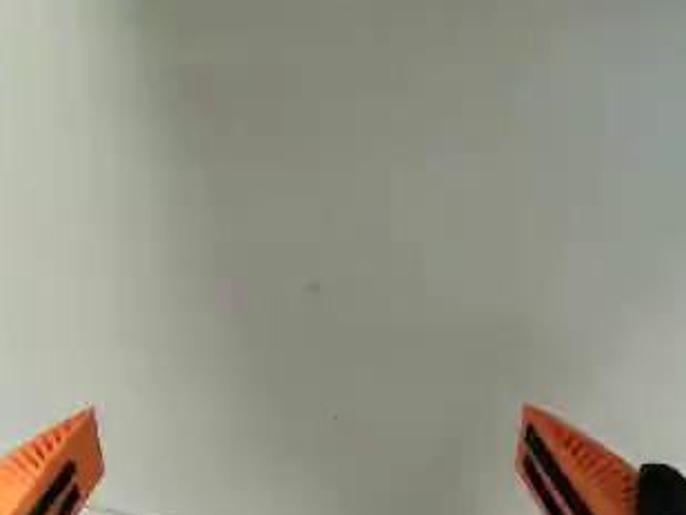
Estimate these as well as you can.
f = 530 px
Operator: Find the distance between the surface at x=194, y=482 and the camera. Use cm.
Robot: Approximately 32.3 cm.
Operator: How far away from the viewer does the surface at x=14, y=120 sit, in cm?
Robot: The surface at x=14, y=120 sits about 24.2 cm away.
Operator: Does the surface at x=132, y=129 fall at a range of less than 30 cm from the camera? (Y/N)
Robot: Y
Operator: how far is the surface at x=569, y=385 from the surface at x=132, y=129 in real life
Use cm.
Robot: roughly 22.7 cm
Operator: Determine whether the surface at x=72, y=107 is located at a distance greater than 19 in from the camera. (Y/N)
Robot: N
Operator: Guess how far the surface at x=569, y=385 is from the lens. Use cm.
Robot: About 24.5 cm.
